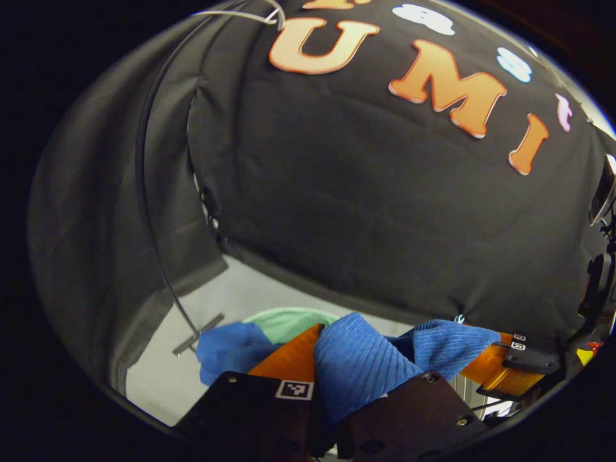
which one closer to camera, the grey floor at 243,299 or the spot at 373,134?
The spot at 373,134
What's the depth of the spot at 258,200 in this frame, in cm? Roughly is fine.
79 cm
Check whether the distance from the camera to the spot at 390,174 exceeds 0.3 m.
Yep
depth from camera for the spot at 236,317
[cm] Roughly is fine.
81 cm
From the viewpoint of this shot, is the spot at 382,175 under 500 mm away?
Nope
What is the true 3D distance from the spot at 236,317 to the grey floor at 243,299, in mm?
109 mm
